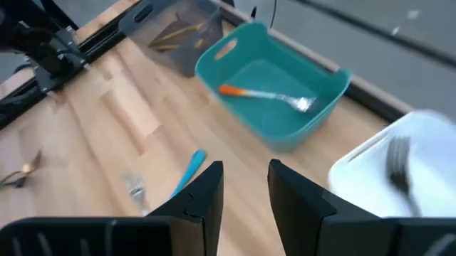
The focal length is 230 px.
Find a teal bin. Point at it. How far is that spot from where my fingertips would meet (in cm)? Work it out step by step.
Where the fingertips would meet: pixel (248, 168), depth ≈ 10.9 cm
Teal bin: pixel (258, 65), depth ≈ 43.0 cm
Ahead = object depth - fingertip depth = 43.0 - 10.9 = 32.1 cm
Right of the fingertips ≈ 5.1 cm
Down from the fingertips ≈ -13.8 cm
Distance = √(ahead² + right² + down²) = √(32.1² + 5.1² + (-13.8)²) = 35.3 cm
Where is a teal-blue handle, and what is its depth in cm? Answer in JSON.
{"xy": [198, 156], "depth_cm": 37.8}
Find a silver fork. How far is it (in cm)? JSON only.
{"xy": [400, 142], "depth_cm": 28.0}
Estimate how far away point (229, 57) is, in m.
0.40
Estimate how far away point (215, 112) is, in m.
0.41
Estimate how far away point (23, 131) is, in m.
0.52
